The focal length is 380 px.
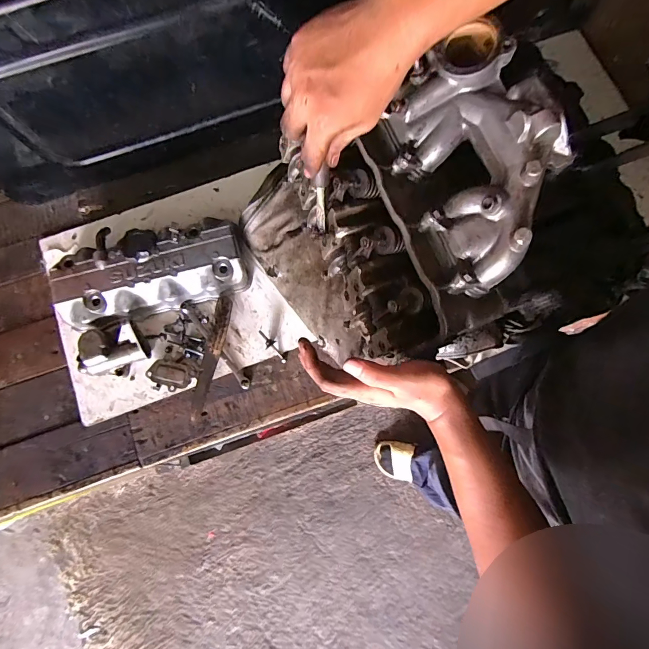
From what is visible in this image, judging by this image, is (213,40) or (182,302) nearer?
(213,40)

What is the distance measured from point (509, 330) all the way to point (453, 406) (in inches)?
14.14

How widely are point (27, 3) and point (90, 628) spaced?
152.7 cm

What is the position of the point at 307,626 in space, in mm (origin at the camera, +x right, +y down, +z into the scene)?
(-52, 911, 1162)

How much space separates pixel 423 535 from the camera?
1222mm

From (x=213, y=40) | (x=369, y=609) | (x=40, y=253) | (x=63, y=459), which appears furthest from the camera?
(x=369, y=609)

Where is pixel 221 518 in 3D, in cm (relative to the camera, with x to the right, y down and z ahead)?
(-32.8, 61.5, 122.1)

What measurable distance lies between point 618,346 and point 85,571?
150.5cm

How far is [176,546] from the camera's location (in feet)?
3.963

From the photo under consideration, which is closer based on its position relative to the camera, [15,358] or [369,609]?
[15,358]

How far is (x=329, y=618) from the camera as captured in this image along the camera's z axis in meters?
1.169

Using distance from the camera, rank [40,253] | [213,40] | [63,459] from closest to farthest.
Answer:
[213,40], [63,459], [40,253]

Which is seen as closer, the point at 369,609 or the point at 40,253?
the point at 40,253

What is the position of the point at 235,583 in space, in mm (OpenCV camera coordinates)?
(-275, 799, 1187)

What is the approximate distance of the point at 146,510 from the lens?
4.003ft

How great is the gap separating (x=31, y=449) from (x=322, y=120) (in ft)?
2.303

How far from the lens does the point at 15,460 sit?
638mm

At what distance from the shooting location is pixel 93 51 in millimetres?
507

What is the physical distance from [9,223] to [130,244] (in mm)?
355

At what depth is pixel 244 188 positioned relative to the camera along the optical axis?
0.728m

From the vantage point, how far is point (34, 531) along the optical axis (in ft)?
4.061

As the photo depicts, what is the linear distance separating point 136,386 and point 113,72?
18.84 inches

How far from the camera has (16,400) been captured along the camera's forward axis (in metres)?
0.656
